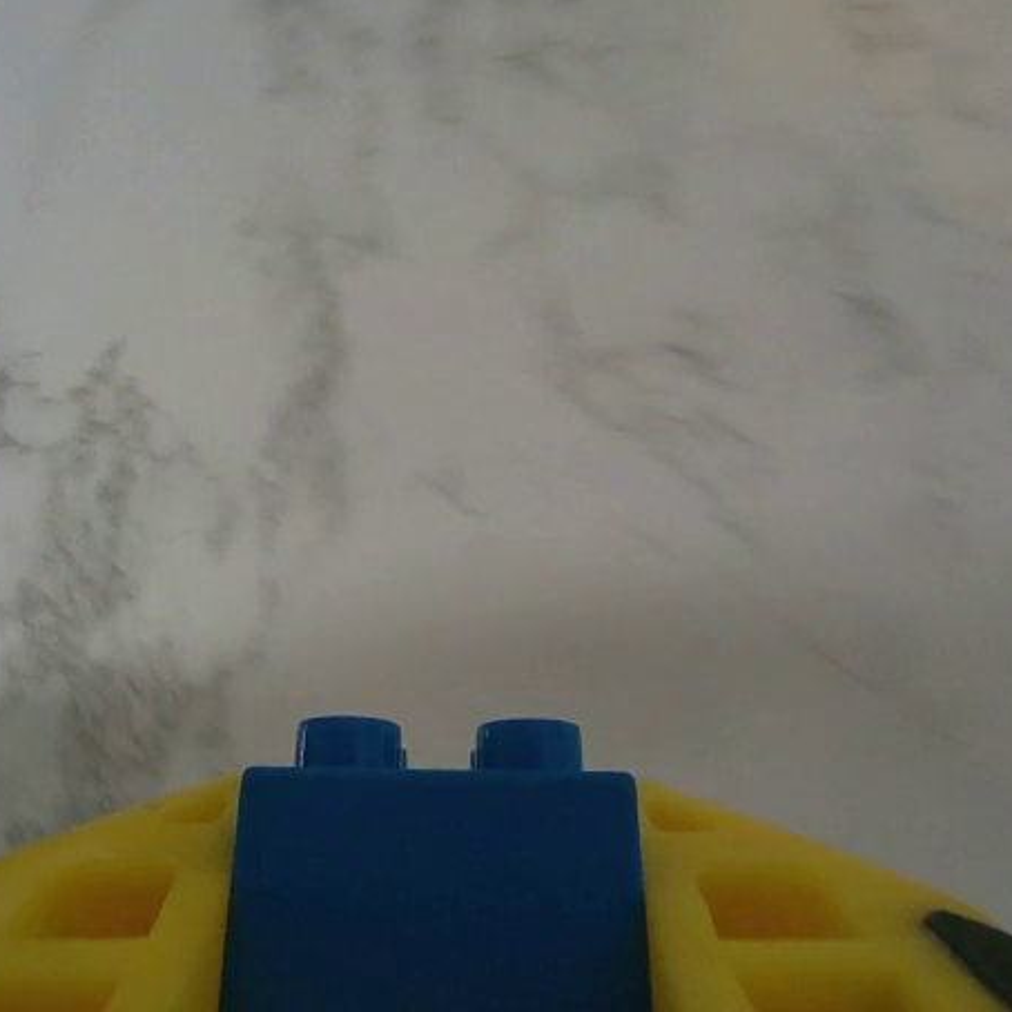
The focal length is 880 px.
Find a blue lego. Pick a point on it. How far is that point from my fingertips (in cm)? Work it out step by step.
Where the fingertips would meet: pixel (437, 823), depth ~ 9.3 cm
Blue lego: pixel (395, 888), depth ~ 6.6 cm
Ahead = object depth - fingertip depth = 6.6 - 9.3 = -2.7 cm
Right of the fingertips ~ -0.3 cm
Down from the fingertips ~ -0.5 cm
Straight-line distance = sqrt(ahead**2 + right**2 + down**2) = sqrt((-2.7)**2 + (-0.3)**2 + (-0.5)**2) = 2.8 cm
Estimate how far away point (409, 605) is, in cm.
18.5
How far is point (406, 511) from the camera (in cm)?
19.4
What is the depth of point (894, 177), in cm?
21.0
